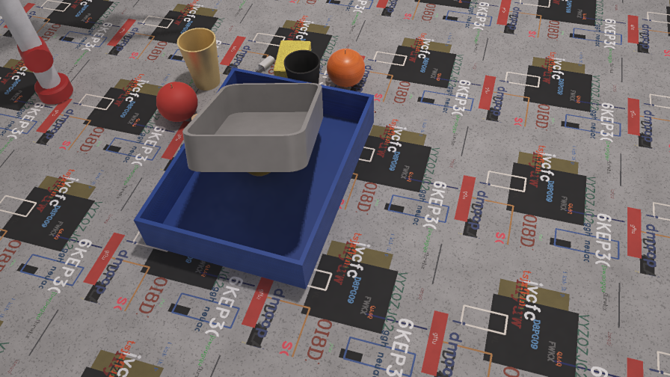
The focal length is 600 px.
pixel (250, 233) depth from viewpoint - 42.0 inches
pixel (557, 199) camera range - 42.8 inches
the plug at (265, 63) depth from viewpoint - 52.6 inches
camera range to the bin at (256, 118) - 45.5 inches
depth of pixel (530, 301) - 38.0 inches
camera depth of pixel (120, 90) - 52.0 inches
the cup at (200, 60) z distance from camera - 48.6 inches
